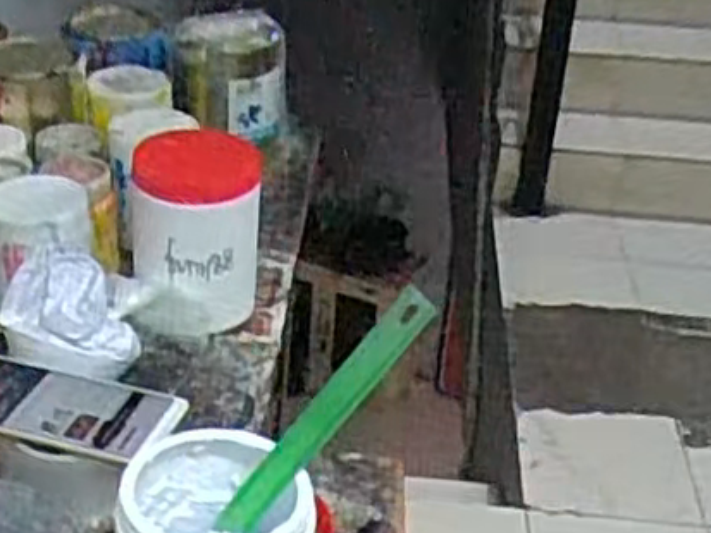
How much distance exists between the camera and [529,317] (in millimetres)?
2502

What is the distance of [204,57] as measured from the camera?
1130 mm

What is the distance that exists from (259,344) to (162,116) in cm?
23.6

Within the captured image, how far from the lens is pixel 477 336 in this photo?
268.8 cm

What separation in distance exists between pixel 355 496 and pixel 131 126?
41.3 centimetres

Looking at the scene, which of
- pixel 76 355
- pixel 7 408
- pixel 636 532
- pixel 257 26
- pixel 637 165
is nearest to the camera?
pixel 7 408

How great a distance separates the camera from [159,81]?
105.6 cm

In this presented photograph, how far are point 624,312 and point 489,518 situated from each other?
0.76 metres

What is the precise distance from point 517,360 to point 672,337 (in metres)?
0.33

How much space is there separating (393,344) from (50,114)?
2.022ft

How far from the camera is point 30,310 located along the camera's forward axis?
2.773 ft

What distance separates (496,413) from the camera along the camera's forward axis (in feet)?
9.55

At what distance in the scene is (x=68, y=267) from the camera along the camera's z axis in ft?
2.76

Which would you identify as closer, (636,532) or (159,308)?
(159,308)

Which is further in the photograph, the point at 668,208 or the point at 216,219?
the point at 668,208

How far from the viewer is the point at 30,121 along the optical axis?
106.1 centimetres

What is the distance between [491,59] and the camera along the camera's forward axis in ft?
9.18

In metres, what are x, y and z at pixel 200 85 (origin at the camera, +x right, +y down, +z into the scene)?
(-0.155, -0.181, 1.148)

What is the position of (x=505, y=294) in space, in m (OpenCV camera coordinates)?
(0.325, 0.063, 2.536)

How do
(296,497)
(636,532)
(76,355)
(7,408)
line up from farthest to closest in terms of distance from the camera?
1. (636,532)
2. (76,355)
3. (7,408)
4. (296,497)

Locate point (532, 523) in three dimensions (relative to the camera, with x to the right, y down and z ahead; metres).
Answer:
(0.297, 0.433, 1.936)

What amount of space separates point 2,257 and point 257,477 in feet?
1.25

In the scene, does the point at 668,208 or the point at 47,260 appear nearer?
the point at 47,260
